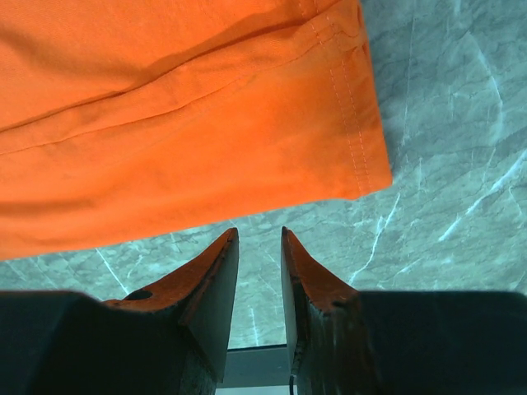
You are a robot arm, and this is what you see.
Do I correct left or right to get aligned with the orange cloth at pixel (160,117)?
Left

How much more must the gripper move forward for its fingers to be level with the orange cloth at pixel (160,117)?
54 millimetres

